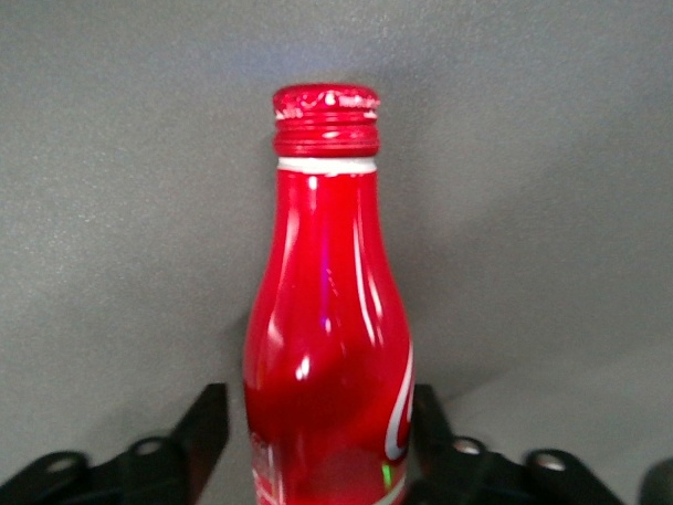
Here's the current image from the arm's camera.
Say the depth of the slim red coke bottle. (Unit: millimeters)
~114 mm
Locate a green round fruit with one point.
This image doesn't seem to have a green round fruit in it.
